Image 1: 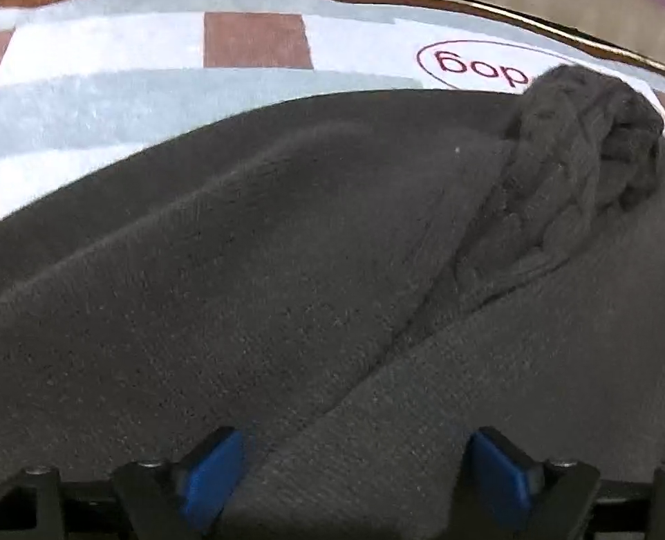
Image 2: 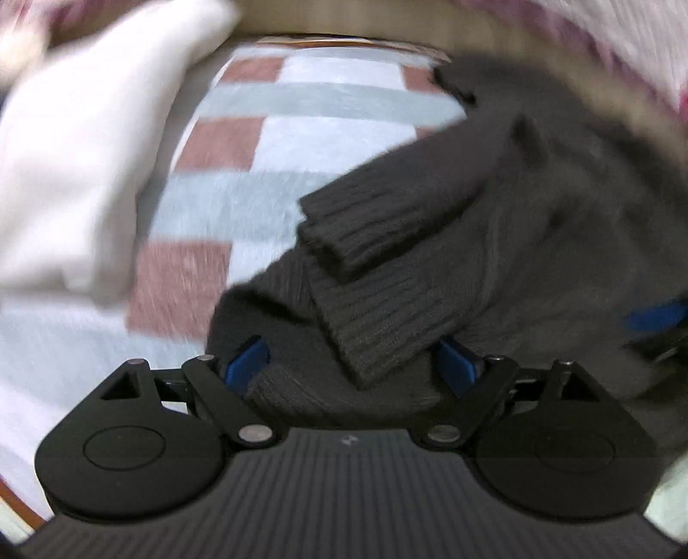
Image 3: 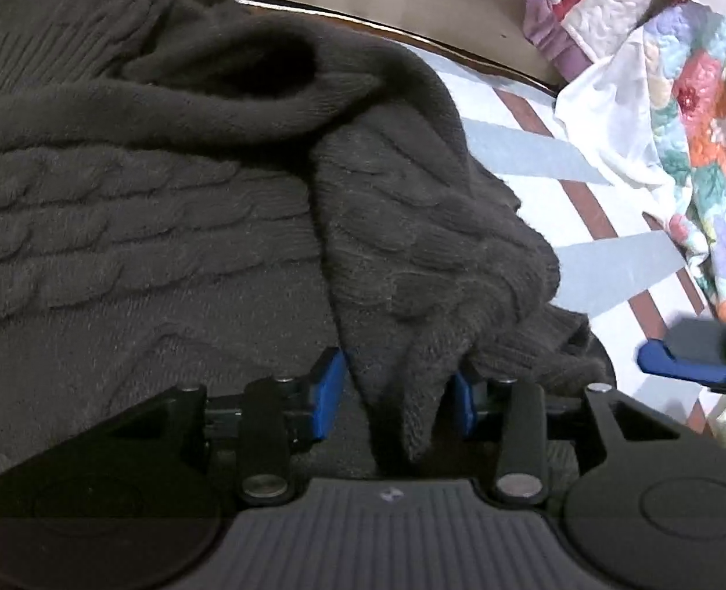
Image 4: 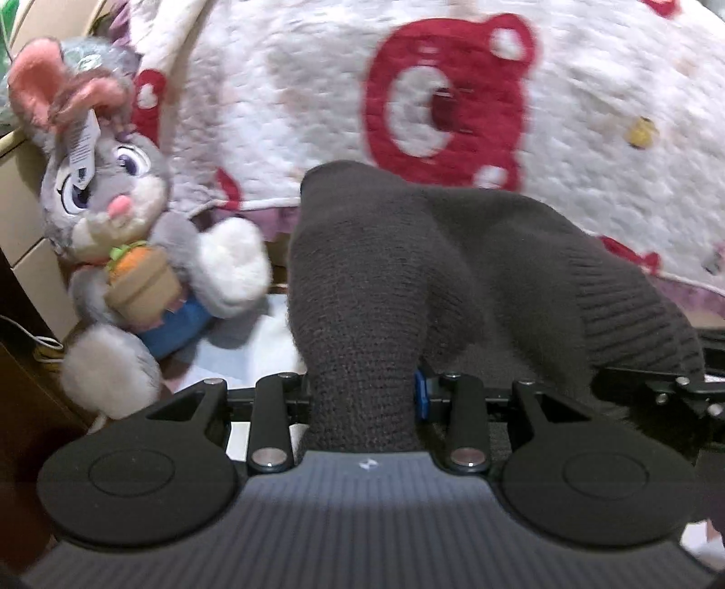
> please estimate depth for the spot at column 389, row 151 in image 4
The camera is 40.3 centimeters from the spot at column 389, row 151 in image 4.
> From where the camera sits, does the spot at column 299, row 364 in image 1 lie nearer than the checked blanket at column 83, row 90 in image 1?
Yes.
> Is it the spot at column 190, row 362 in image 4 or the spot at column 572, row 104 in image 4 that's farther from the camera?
The more distant is the spot at column 190, row 362 in image 4.
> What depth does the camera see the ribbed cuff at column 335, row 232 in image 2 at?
Somewhere near 15.6 centimeters.
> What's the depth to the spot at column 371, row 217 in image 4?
Somewhere near 16.2 centimeters.
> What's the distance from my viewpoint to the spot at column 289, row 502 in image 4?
About 4.9 centimeters from the camera.
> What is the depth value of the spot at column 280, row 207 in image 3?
17.3 centimeters from the camera.
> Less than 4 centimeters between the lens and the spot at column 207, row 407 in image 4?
No.
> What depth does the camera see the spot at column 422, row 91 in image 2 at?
Roughly 28.6 centimeters from the viewpoint.
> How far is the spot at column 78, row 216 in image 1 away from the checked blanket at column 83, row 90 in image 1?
Approximately 13.4 centimeters.
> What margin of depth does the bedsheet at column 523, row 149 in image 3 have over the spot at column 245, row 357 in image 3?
Roughly 23.5 centimeters.
